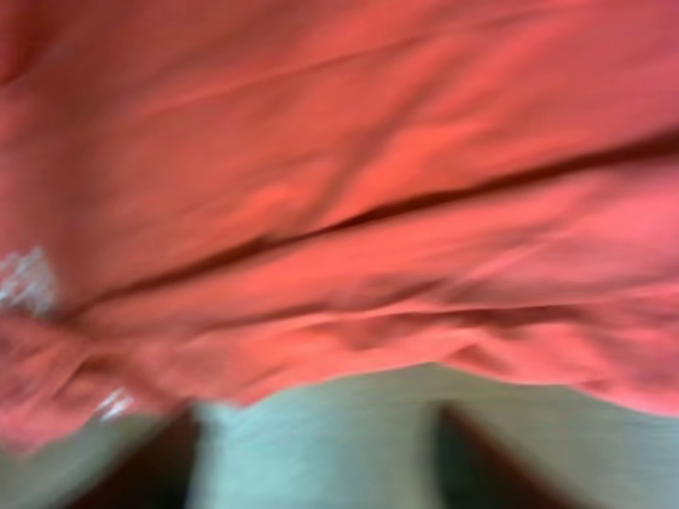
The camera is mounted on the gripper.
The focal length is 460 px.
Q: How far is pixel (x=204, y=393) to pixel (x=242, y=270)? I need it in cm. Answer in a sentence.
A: The estimated distance from pixel (x=242, y=270) to pixel (x=204, y=393) is 12.6 centimeters.
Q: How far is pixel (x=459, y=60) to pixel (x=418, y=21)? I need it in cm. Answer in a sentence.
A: The estimated distance from pixel (x=418, y=21) to pixel (x=459, y=60) is 2.8 centimeters.
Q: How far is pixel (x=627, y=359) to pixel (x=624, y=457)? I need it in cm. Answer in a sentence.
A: The estimated distance from pixel (x=624, y=457) to pixel (x=627, y=359) is 5.9 centimeters.
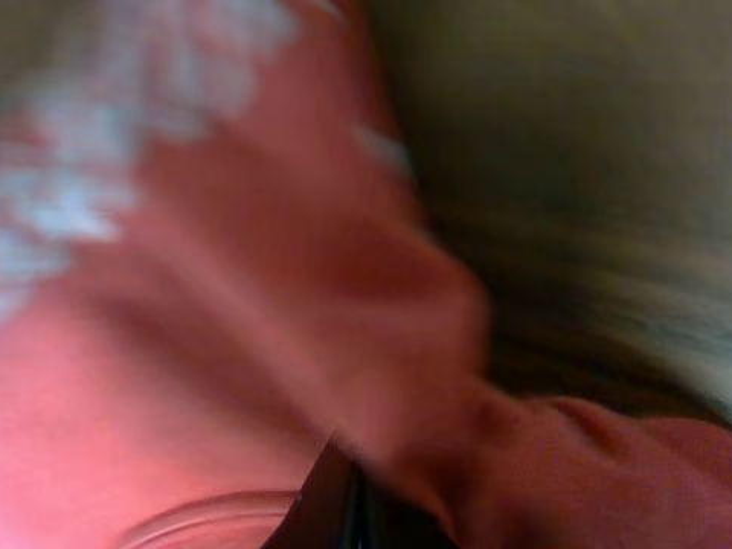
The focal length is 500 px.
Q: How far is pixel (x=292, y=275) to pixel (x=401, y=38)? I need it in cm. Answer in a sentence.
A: The estimated distance from pixel (x=401, y=38) to pixel (x=292, y=275) is 5.8 centimeters.
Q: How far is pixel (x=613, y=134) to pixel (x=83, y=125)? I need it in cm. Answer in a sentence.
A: The estimated distance from pixel (x=83, y=125) to pixel (x=613, y=134) is 14.4 centimeters.
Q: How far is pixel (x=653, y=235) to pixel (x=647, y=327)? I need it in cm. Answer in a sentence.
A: The estimated distance from pixel (x=647, y=327) to pixel (x=653, y=235) is 1.7 centimeters.
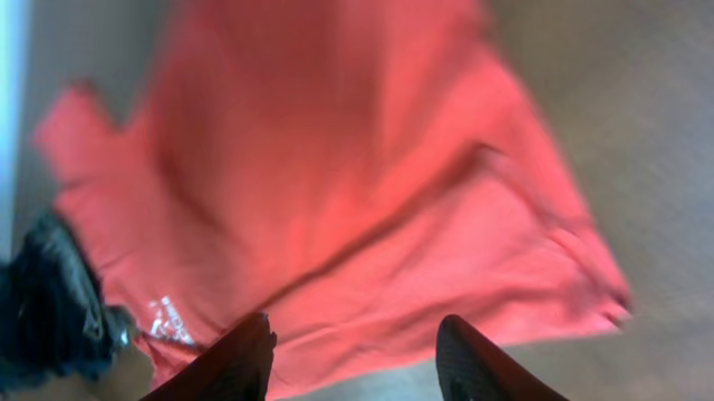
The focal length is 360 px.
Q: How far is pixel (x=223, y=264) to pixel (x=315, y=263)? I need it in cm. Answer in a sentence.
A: The estimated distance from pixel (x=315, y=263) to pixel (x=223, y=264) is 13.5 centimeters.
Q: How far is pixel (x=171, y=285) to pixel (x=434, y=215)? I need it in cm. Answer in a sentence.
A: The estimated distance from pixel (x=434, y=215) to pixel (x=171, y=285) is 39.8 centimeters.
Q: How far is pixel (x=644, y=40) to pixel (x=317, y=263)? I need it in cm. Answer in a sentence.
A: The estimated distance from pixel (x=317, y=263) to pixel (x=644, y=40) is 25.8 centimeters.
